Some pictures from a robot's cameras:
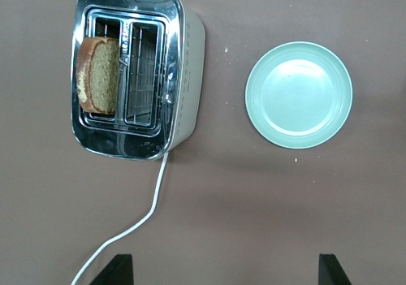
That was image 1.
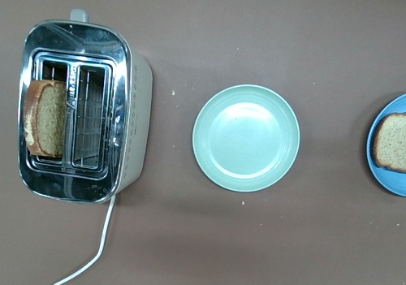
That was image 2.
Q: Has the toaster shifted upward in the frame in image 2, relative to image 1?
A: no
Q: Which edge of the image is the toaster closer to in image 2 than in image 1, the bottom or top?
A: bottom
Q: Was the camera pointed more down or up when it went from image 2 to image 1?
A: down
